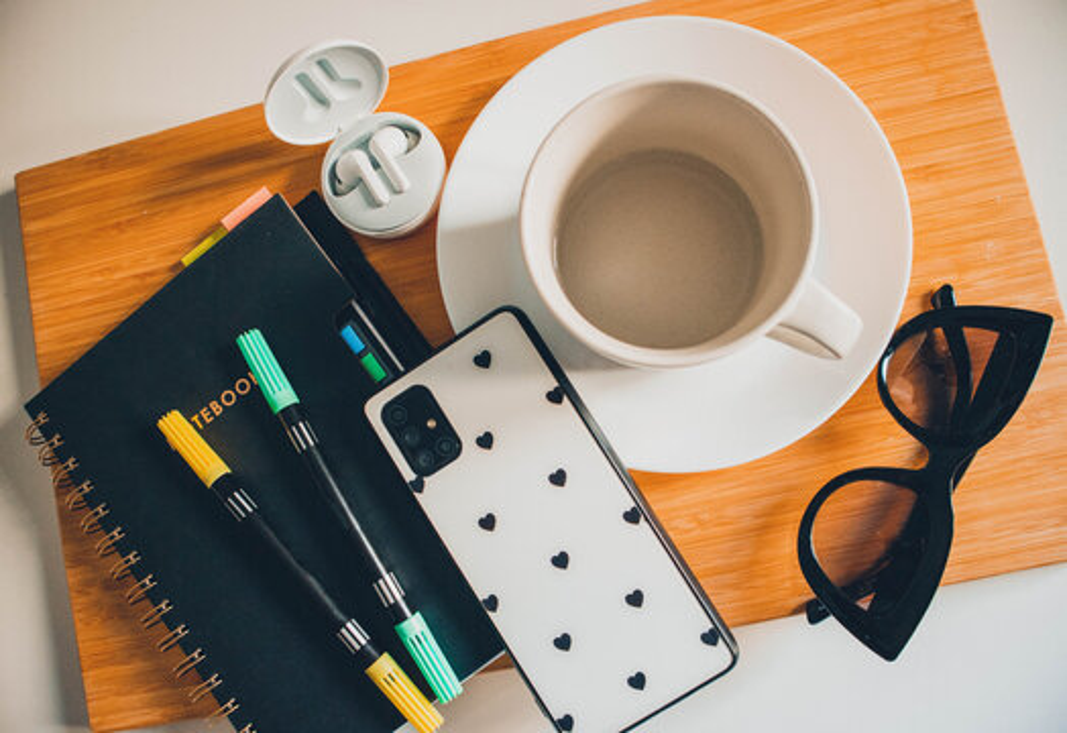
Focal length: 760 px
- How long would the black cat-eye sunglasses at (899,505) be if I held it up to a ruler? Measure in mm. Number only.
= 140
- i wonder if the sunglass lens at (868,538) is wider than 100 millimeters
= nope
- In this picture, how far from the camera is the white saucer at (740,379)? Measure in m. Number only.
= 0.273
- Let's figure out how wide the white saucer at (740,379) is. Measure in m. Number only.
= 0.166
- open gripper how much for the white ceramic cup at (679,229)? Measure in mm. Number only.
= 101
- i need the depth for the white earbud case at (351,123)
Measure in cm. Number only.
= 30.1
